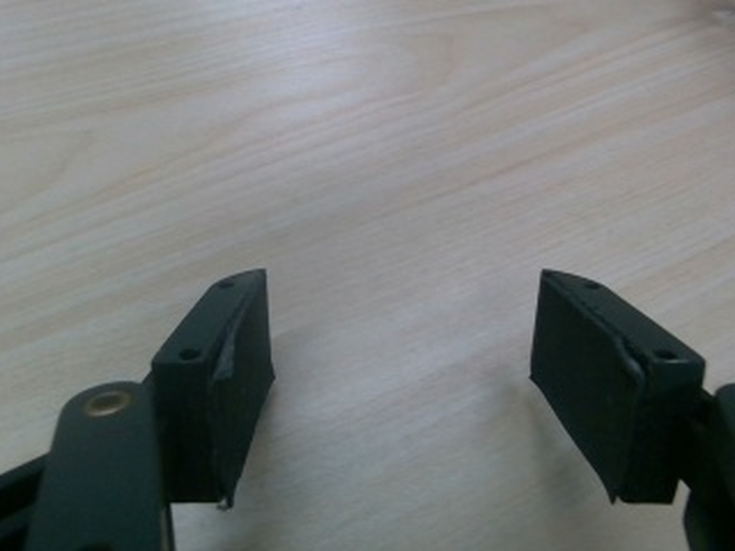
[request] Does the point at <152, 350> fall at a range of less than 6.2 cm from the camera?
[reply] no
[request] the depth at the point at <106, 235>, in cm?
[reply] 12.7 cm
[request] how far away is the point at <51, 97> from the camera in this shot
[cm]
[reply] 15.2 cm
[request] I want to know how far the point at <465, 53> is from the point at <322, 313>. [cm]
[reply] 11.3 cm
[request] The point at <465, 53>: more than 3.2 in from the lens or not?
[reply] yes
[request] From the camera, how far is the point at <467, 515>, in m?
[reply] 0.099 m
